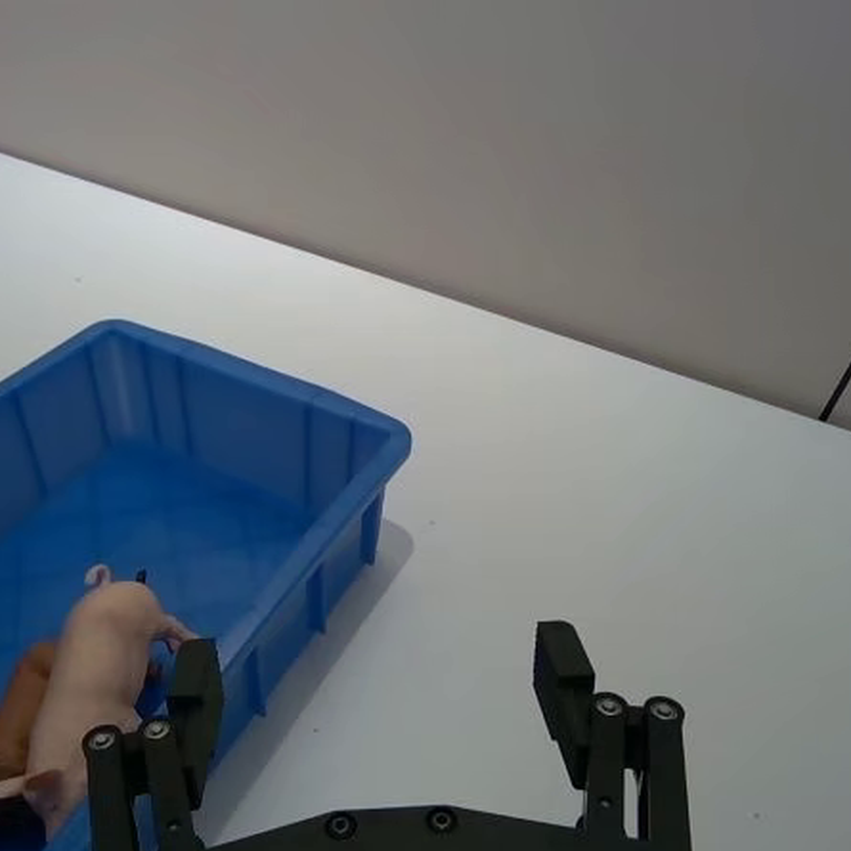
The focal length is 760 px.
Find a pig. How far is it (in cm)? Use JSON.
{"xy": [102, 664], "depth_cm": 26.0}
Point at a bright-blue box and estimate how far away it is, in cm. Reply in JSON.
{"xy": [171, 458], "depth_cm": 41.2}
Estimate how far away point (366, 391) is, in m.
0.48
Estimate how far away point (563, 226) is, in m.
0.51
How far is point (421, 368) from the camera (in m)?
0.50
